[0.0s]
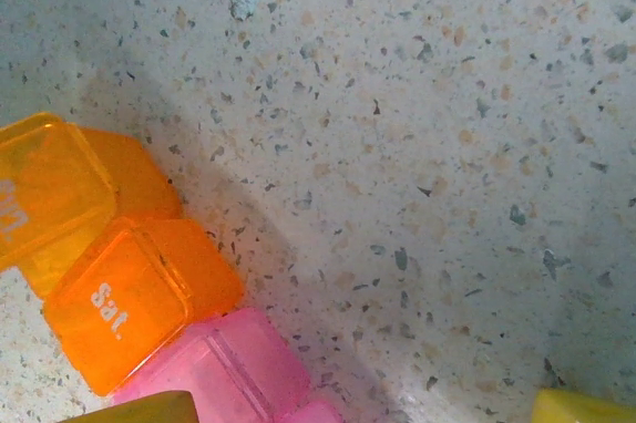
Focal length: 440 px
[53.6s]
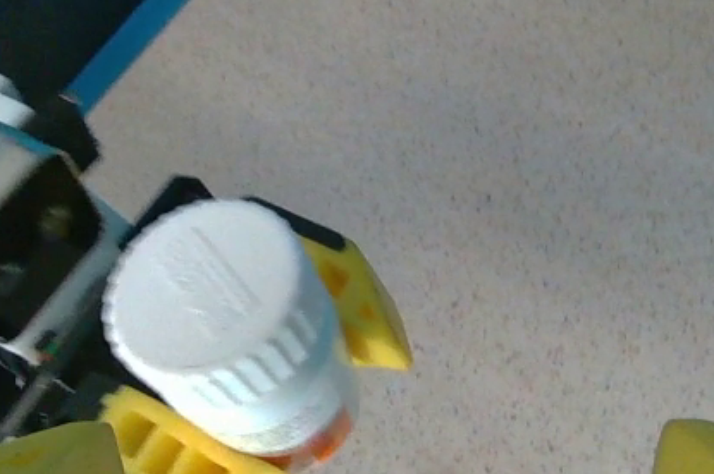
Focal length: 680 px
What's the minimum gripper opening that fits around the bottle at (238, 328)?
About 0.040 m.
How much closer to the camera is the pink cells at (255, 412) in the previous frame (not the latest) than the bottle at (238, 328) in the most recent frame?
0.034 m.
